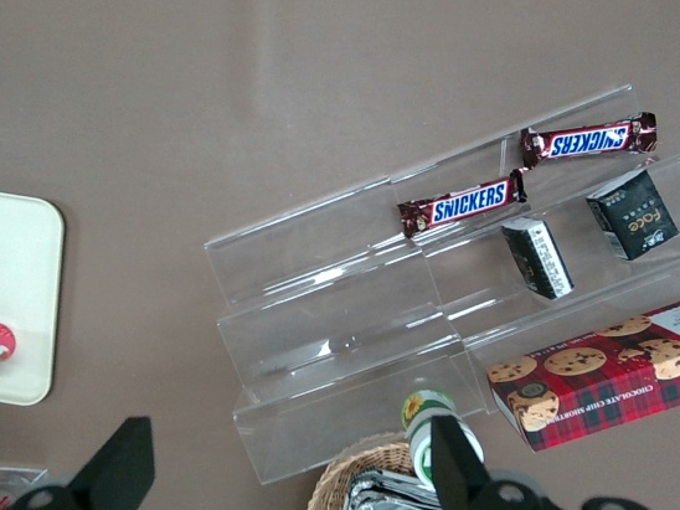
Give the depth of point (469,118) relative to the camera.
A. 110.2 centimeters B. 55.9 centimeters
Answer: B
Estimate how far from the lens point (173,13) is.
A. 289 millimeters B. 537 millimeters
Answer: B
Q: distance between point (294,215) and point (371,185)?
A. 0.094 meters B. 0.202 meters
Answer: A
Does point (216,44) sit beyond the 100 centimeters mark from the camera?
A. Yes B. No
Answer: B
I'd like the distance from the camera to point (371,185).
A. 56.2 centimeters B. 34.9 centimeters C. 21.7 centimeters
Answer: A
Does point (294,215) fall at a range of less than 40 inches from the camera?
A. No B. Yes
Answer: B
